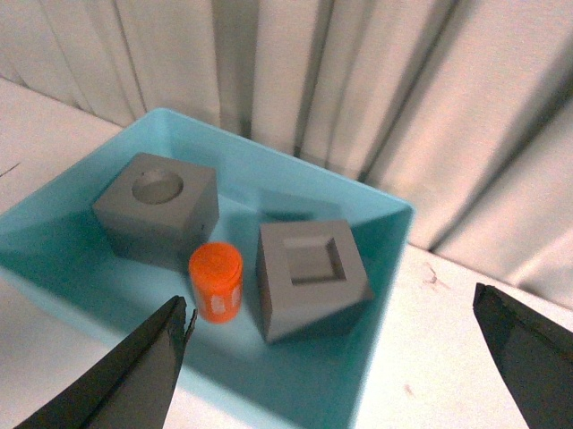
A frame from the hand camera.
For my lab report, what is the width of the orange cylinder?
Approximately 4.4 centimetres.
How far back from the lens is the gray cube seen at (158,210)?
Approximately 34.4 centimetres.
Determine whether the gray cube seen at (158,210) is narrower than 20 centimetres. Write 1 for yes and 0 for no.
1
